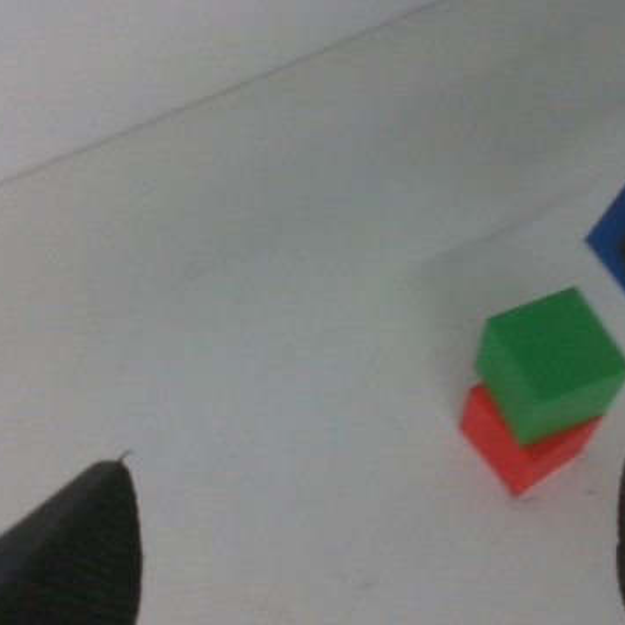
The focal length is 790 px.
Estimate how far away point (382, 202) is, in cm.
57.8
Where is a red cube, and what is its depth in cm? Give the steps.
Location: (519, 462)
Endpoints: (462, 430), (572, 459)
Apparent size = sqrt((572 - 462)^2 + (459 - 430)^2) = 114 px
Actual size: about 6.2 cm
Distance from the camera = focal length * actual size / apparent size = 790 * 6.2 / 114 = 43.0 cm
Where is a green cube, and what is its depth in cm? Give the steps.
Location: (551, 362)
Endpoints: (492, 394), (607, 332)
Apparent size = sqrt((607 - 492)^2 + (394 - 332)^2) = 131 px
Actual size: about 6.4 cm
Distance from the camera = focal length * actual size / apparent size = 790 * 6.4 / 131 = 38.6 cm
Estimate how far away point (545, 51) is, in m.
0.66
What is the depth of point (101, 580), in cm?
10.4
